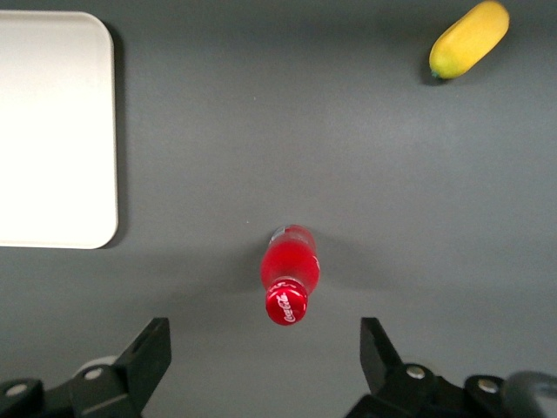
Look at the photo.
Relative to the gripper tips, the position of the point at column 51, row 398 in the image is lower.
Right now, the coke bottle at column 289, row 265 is 105 mm from the gripper tips.
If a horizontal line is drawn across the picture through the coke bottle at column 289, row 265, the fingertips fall below it.
